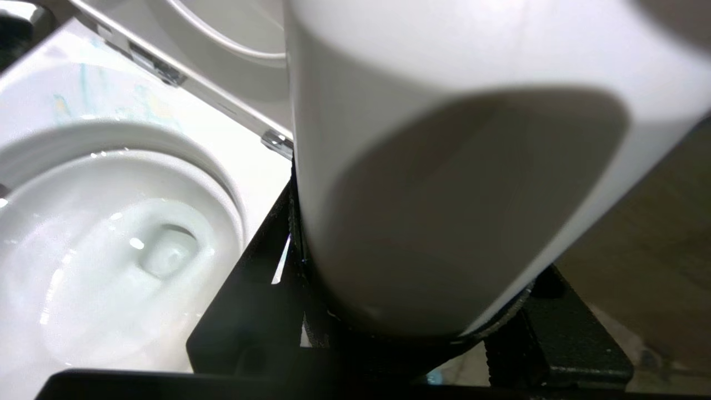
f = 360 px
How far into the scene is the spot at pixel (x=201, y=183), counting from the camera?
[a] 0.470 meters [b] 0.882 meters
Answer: a
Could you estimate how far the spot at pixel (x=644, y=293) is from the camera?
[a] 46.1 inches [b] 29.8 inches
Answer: b
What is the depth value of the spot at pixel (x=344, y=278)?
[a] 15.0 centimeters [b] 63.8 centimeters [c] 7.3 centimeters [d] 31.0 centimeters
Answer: c
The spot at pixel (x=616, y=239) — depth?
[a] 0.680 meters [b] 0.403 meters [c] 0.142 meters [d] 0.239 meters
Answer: a
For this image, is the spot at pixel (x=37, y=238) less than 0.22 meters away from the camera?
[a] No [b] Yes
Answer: a
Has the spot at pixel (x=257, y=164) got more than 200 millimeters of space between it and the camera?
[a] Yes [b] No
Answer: a
